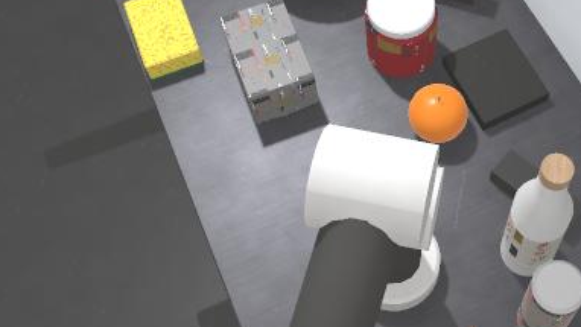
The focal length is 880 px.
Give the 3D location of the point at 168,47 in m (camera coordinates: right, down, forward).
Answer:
(-0.147, -0.142, 1.100)

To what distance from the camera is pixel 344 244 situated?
62.1cm

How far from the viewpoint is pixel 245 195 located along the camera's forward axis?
104.9 cm

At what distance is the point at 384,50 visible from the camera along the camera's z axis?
1.04m

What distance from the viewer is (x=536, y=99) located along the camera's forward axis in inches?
40.66

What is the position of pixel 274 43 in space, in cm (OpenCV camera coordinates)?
(-1.9, -14.2, 104.9)

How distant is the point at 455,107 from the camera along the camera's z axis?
99.7 centimetres

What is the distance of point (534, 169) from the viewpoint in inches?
38.96

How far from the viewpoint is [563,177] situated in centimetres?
76.7

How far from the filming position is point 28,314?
6.318 ft

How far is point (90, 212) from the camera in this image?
78.82 inches
